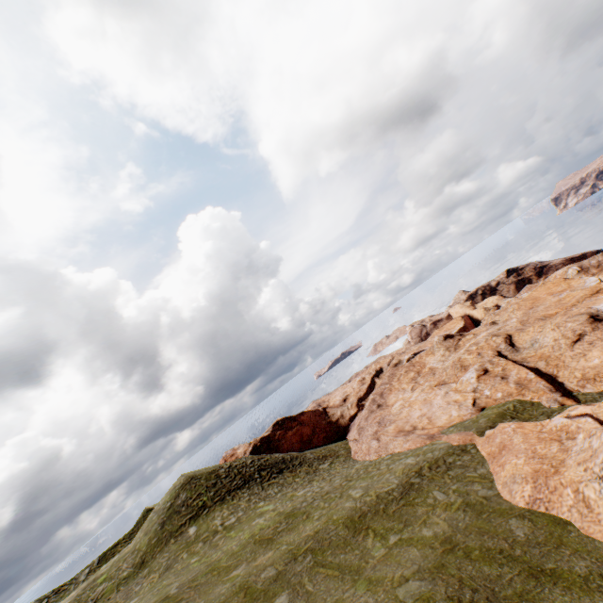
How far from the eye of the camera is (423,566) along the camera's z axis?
40.7ft

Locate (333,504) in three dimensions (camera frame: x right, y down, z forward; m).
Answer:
(2.36, 15.18, 22.55)

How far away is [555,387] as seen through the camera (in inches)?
1033

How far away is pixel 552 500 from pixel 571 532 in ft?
5.88

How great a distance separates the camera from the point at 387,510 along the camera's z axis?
60.1ft

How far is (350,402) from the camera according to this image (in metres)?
65.9

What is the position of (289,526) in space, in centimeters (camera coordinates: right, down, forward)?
(-85, 1613, 2164)

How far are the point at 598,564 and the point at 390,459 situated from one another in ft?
61.5

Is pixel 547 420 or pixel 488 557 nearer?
pixel 488 557

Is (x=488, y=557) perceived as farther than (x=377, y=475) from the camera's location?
No

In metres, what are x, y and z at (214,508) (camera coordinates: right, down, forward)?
(-9.25, 21.94, 31.98)

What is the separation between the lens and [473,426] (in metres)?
25.9

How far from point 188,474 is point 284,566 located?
2977 centimetres

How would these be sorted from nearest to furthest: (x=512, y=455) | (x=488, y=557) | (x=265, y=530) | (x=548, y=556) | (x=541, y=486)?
1. (x=548, y=556)
2. (x=488, y=557)
3. (x=541, y=486)
4. (x=512, y=455)
5. (x=265, y=530)

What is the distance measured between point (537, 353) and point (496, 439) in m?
17.4

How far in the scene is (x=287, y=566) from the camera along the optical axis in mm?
16328

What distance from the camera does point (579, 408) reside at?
19.7 meters

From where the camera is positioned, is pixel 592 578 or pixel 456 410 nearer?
pixel 592 578

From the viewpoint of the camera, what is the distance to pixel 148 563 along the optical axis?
1129 inches

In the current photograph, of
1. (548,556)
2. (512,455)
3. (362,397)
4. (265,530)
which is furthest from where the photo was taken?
(362,397)

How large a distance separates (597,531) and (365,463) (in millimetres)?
22095

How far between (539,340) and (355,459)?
24.3m

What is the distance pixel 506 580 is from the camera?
34.7 ft
